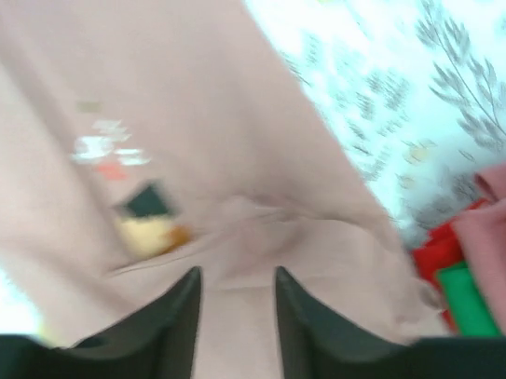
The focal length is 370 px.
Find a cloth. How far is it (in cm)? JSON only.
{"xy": [179, 78], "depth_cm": 23.4}
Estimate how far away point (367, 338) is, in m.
0.077
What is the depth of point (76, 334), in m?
0.277
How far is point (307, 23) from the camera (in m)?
0.223
